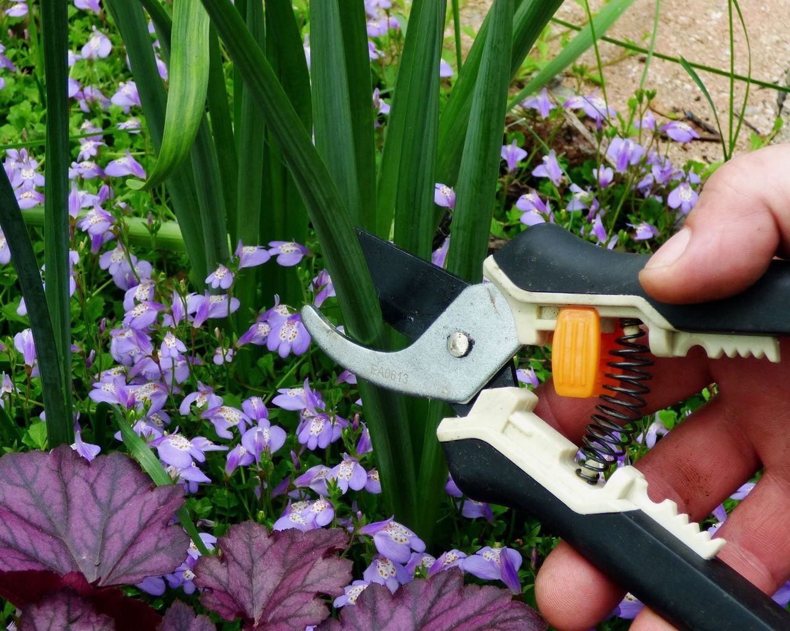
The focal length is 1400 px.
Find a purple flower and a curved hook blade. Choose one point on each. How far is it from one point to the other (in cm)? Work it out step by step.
Purple flower: at (394, 540), depth ≈ 38.1 cm
Curved hook blade: at (433, 349), depth ≈ 36.5 cm
Gap in the image plane ≈ 5.3 cm
Depth gap = 38.1 - 36.5 = 1.6 cm
Total distance = √(gap in the image plane² + depth gap²) = √(5.3² + 1.6²) = 5.5 cm
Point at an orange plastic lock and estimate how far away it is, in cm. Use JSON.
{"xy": [577, 352], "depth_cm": 34.1}
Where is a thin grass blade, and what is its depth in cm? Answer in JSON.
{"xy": [157, 475], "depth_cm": 36.4}
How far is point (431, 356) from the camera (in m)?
0.364
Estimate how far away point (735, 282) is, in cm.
33.2
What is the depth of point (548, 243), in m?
0.351
